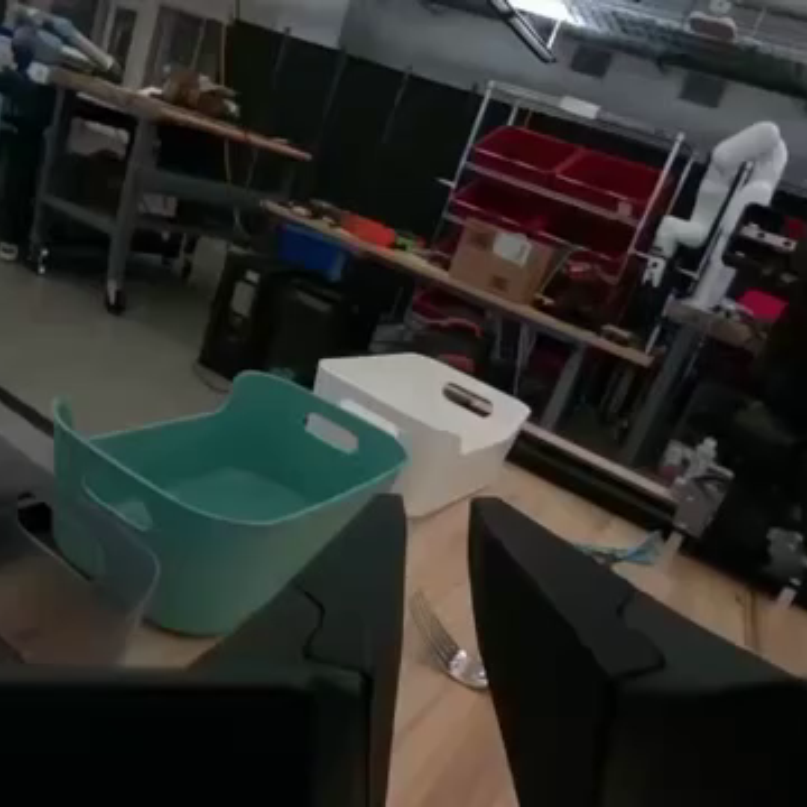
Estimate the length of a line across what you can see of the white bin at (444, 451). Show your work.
True span ≈ 15.6 cm
Edge pixels: (387, 354), (485, 485)
Span in pixels = sqrt((485 - 387)^2 + (485 - 354)^2) = 164 px
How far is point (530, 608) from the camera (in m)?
0.077
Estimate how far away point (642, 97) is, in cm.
460.0
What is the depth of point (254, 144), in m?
3.953
